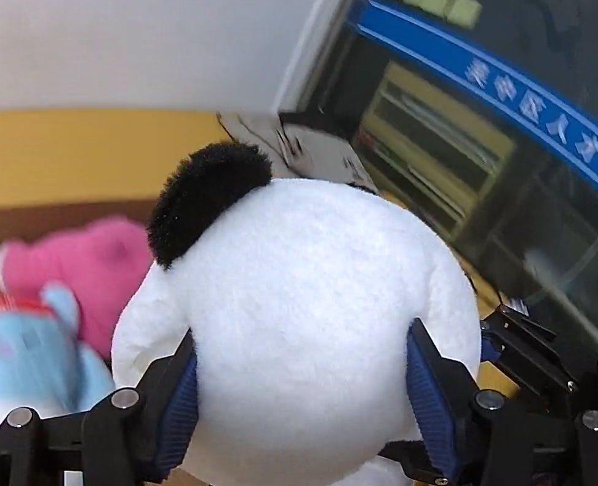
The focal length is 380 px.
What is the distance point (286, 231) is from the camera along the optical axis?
105 millimetres

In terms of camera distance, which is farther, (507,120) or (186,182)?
(507,120)

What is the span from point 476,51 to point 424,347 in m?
0.869

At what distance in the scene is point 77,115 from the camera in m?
0.682

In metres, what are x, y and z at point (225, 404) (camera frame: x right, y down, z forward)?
(-0.019, 0.043, 0.093)

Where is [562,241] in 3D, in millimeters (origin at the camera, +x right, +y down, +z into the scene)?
(555, 5, 666)

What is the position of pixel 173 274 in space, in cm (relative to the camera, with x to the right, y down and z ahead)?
(-3.9, 1.0, 11.4)

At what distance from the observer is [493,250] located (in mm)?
795

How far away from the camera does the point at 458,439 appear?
2.44 inches

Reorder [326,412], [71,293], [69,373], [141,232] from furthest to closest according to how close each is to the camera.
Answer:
[141,232] > [71,293] > [69,373] > [326,412]

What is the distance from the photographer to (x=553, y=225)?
2.221 feet

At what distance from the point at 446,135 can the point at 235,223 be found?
85.6 centimetres

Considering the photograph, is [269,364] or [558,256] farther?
[558,256]

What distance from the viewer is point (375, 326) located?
0.314ft

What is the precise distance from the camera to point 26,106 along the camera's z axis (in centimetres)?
63.5

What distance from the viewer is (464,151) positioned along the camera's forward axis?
80.9 centimetres

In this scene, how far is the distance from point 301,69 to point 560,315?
3.055 feet

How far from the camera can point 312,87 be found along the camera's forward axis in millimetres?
1058

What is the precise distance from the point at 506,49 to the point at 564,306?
0.581m

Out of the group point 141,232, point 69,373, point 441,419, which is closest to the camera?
point 441,419

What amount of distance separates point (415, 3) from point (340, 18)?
0.224 m

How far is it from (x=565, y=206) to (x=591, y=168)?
99 mm

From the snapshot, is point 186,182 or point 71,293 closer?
point 186,182
